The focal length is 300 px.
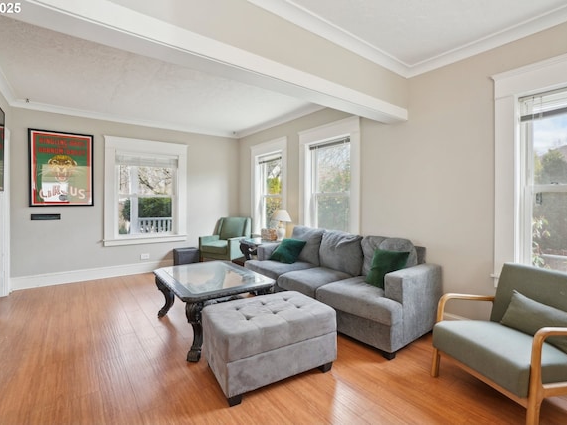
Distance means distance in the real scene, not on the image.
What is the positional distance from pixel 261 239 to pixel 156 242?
197cm

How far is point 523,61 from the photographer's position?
2356 mm

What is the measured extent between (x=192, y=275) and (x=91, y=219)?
279 centimetres

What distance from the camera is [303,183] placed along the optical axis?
450 cm

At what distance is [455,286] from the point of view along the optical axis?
9.25 ft

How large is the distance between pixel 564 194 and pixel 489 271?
0.82 meters

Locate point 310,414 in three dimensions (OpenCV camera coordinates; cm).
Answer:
(17, 120, 179)

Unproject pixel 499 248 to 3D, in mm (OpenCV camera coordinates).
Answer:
(1836, 309, 2493)

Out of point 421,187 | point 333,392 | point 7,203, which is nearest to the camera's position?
point 333,392

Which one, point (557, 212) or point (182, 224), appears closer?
point (557, 212)

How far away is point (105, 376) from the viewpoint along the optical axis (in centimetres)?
223

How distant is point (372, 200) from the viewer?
11.7 ft

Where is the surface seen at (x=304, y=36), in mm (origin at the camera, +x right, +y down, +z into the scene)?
(168, -1351, 2307)

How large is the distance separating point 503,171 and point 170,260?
519cm

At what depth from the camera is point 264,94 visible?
387 cm

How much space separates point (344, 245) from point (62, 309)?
3.36 metres

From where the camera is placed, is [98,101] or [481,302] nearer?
[481,302]

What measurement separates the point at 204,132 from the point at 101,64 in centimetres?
273

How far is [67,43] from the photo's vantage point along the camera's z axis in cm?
272

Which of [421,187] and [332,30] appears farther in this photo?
[421,187]

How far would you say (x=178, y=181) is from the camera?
18.3 feet

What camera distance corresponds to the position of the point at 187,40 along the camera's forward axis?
1.79 meters

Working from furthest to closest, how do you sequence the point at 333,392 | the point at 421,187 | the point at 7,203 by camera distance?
the point at 7,203, the point at 421,187, the point at 333,392
